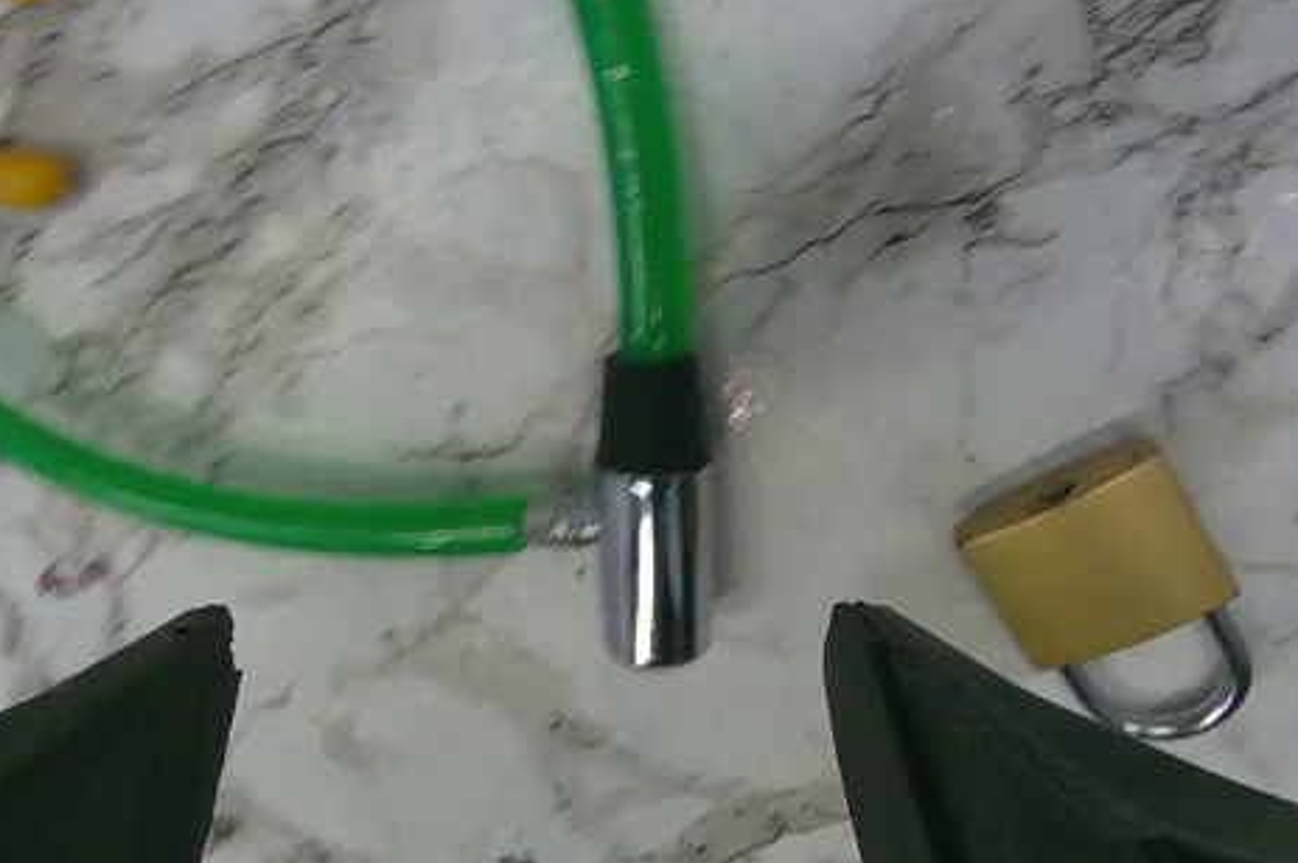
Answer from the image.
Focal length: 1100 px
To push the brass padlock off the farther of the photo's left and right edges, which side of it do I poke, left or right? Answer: right
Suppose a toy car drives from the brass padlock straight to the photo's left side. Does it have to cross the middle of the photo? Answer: yes
